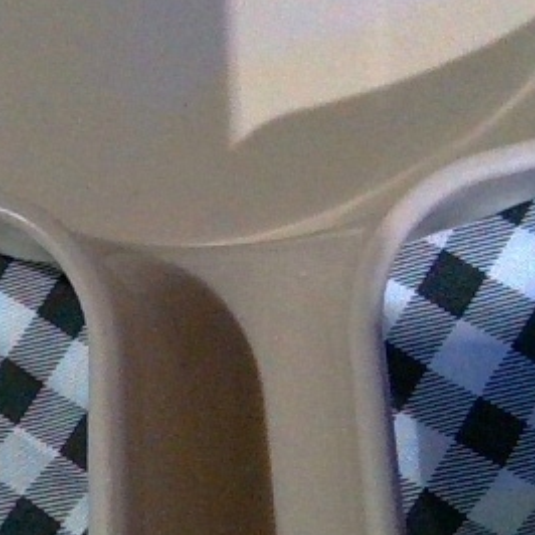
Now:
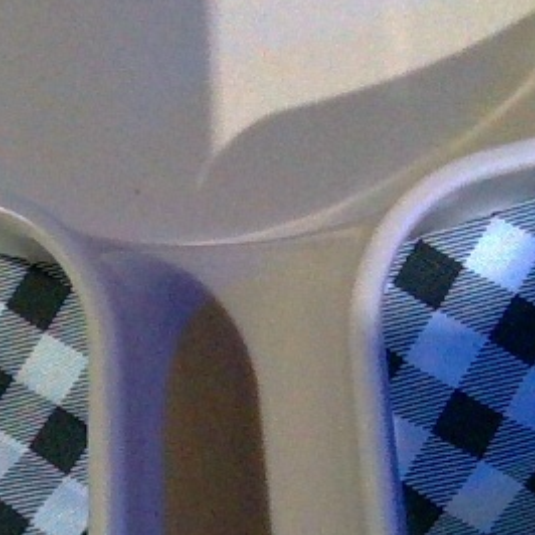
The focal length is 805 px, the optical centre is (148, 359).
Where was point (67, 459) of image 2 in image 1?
hidden
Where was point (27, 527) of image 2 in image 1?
[58, 530]
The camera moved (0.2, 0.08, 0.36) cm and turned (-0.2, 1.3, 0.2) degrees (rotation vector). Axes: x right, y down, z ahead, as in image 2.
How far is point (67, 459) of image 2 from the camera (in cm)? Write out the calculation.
In image 1: hidden, so can't triangulate
Estimated depth ≈ 14.9 cm
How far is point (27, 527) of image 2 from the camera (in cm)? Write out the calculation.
In image 1: (58, 530)
Lens distortion: small
With the camera's turn undone = (58, 530) rotated by (0.2, -1.3, -0.2) degrees = (40, 528)
Parallax in x = 40 − 27 = 13 px
Pixels from centre = 40 − 148 = -108 px
Depth = (focal length × move right − pixels from centre × move ahead) ÷ parallax = (805 × 0.2 − (-108) × 0.36) ÷ 13 = (161 − (-38.88)) ÷ 13 = 199.88 ÷ 13 = 15.4 cm
